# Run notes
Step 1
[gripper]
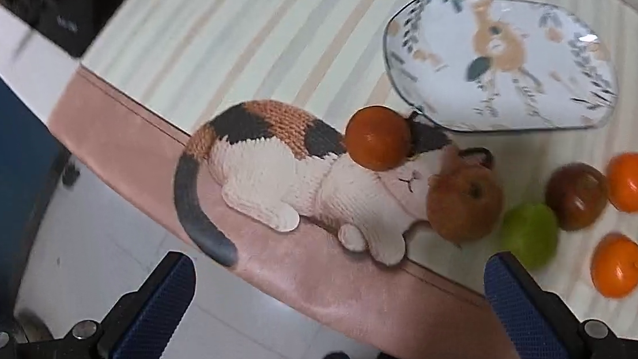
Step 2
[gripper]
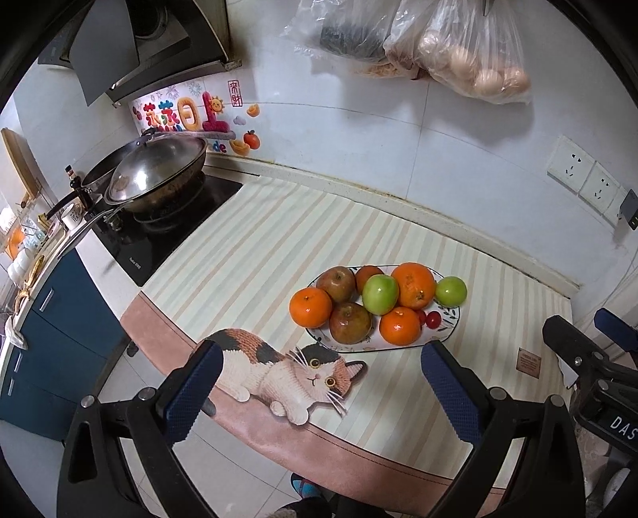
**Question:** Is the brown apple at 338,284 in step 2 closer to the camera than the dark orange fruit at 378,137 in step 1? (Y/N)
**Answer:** N

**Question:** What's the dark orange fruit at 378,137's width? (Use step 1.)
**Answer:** 5.6cm

